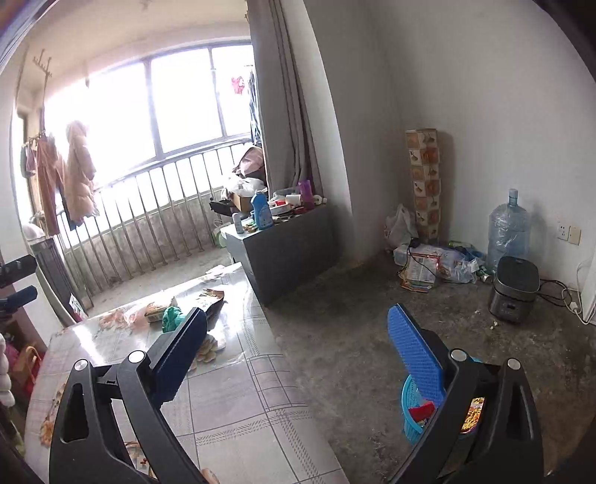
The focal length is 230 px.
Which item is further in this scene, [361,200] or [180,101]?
[180,101]

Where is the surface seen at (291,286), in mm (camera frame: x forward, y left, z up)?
(1318, 20, -235)

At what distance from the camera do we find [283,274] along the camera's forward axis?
126.2cm

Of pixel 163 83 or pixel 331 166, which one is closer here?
pixel 331 166

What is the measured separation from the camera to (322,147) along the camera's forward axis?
133.5 cm

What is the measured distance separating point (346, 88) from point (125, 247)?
244.4 centimetres

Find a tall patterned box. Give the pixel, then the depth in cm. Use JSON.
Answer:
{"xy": [425, 182], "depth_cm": 117.8}

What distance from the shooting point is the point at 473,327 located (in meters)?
0.703

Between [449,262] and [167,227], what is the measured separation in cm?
245.4

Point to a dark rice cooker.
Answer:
(516, 290)

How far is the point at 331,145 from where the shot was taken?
1240 millimetres

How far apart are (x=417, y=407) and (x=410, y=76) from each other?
1.742m

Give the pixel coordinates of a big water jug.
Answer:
(509, 227)

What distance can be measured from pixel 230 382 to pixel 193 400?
62 mm

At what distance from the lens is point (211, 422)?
0.205 m

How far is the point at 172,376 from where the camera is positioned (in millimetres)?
68

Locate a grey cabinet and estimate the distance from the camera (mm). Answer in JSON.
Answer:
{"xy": [291, 246], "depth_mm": 1246}

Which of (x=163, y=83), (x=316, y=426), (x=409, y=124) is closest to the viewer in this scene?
(x=316, y=426)

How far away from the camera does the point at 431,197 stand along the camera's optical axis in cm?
122.3

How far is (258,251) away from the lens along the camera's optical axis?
3.728 feet

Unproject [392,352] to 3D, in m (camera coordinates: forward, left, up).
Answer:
(0.757, -0.373, -0.409)
